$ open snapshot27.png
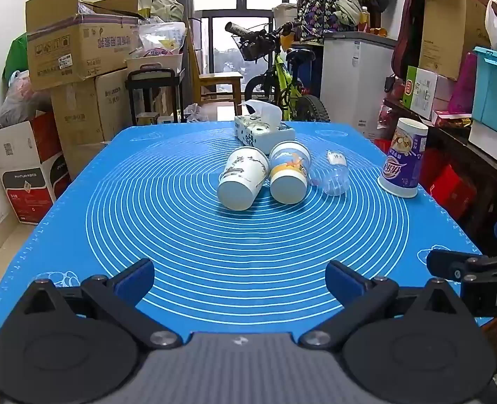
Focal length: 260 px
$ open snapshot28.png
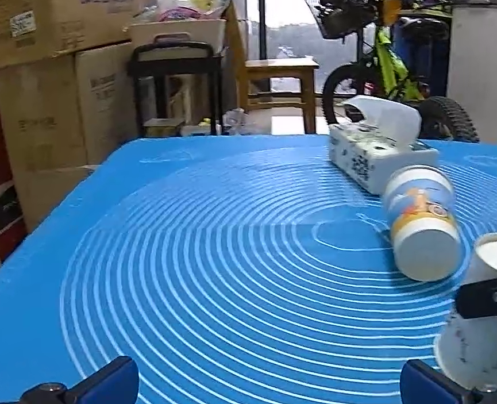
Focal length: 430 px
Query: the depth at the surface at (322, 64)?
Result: Roughly 303.6 centimeters from the viewpoint.
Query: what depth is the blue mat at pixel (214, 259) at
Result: 35.5 centimeters from the camera.
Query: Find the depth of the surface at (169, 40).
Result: Somewhere near 85.8 centimeters.
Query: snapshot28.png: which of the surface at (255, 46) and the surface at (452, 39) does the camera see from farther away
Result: Looks like the surface at (255, 46).
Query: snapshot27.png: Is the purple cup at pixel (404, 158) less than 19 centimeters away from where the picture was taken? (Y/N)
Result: N
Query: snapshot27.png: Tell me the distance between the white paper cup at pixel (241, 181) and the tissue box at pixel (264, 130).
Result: ~20.4 centimeters
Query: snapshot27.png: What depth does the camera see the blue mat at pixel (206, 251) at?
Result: I'd estimate 29.6 centimeters.
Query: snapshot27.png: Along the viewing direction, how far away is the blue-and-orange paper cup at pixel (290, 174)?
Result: The camera is 35.1 centimeters from the blue-and-orange paper cup at pixel (290, 174).
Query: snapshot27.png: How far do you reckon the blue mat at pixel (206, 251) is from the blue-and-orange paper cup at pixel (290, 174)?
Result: Around 15.2 centimeters, point to point.
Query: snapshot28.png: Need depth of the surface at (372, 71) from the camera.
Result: 149.1 centimeters or so.
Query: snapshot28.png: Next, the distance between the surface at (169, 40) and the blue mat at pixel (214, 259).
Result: That's roughly 65.3 centimeters.
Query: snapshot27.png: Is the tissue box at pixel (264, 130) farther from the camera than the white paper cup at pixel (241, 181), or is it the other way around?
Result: The tissue box is deeper.
